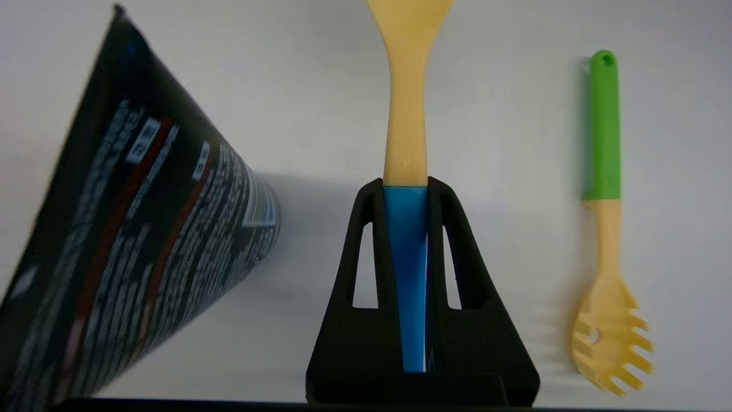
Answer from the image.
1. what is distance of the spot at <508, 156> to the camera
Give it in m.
I'd say 0.176 m.
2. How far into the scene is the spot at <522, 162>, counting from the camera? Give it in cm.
Depth: 17.7 cm.
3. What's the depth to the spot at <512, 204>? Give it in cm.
17.6 cm.
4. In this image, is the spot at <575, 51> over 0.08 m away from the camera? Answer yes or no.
Yes.
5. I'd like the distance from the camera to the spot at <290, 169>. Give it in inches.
Estimated at 6.8 in.
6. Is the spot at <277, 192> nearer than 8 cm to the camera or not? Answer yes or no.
No.
